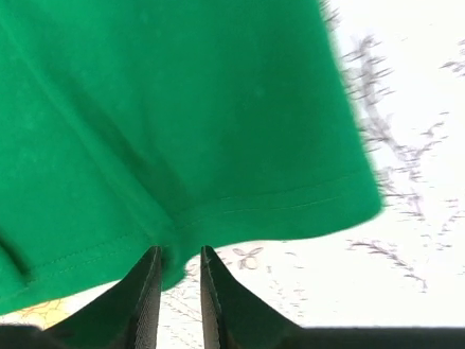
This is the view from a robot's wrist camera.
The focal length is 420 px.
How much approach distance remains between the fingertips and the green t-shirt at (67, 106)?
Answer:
about 4.7 cm
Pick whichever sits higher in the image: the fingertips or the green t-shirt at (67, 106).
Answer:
the green t-shirt at (67, 106)
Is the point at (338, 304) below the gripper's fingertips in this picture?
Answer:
yes
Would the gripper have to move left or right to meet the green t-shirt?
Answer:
left
